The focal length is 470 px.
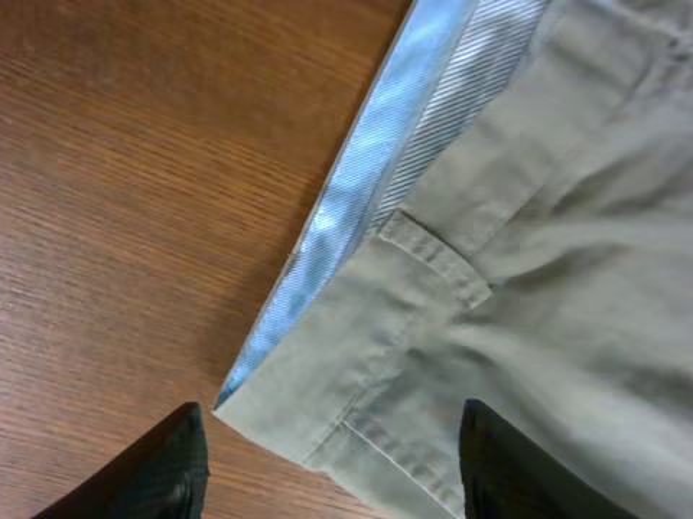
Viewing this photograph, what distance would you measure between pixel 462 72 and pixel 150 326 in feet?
0.468

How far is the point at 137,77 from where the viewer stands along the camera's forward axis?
0.152m

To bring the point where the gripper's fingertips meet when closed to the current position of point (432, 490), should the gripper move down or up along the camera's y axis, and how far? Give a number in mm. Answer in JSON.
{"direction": "down", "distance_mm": 60}

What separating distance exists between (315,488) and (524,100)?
168 millimetres

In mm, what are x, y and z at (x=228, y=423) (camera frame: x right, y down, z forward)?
(-44, 61, 172)

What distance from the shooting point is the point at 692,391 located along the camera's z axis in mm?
200

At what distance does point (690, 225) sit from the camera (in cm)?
18.7

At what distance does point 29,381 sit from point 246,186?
0.343 ft

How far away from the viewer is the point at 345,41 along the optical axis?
6.23 inches

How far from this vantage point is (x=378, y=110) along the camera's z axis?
16.3 centimetres

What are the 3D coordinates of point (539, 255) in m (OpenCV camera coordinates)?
(0.074, -0.001, 0.181)

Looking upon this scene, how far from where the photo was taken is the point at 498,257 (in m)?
0.179

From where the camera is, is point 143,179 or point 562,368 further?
point 562,368

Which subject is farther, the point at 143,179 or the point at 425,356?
the point at 425,356

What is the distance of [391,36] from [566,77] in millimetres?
66

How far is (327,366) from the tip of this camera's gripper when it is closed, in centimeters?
8.0

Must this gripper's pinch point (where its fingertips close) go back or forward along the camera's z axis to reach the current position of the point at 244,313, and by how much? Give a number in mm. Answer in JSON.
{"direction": "forward", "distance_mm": 74}

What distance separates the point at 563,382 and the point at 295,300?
115 millimetres

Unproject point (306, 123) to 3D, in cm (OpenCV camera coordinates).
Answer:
(-1.4, -4.7, 16.1)

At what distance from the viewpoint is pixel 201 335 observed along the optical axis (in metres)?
0.169

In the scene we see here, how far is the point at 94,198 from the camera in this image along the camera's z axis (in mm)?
156

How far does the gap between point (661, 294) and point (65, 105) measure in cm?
23.2

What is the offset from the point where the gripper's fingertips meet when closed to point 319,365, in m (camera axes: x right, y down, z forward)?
(-0.007, 0.006, 0.079)

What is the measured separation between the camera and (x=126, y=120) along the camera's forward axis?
15.3cm

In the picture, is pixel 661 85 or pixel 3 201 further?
pixel 661 85
